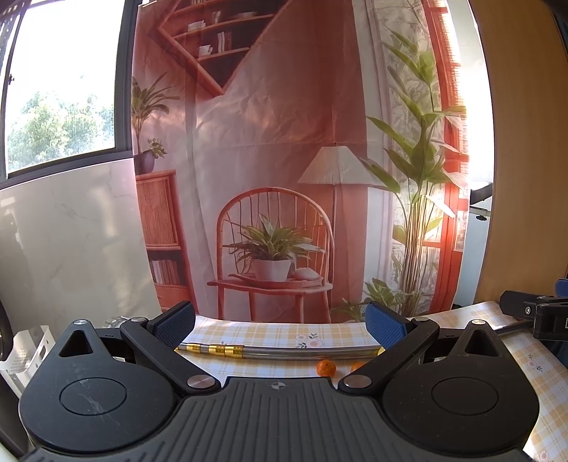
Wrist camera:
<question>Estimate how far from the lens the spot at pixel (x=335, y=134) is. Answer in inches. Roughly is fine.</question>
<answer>30</answer>
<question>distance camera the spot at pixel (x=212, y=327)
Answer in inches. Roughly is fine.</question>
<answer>26</answer>
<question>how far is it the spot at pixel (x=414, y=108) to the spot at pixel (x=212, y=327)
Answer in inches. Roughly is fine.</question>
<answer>35</answer>
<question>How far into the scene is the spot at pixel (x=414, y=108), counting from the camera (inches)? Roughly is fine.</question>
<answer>27</answer>
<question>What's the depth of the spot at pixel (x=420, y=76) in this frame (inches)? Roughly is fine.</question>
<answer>25</answer>
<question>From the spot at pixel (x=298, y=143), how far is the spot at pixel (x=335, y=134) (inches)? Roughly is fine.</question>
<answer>5</answer>
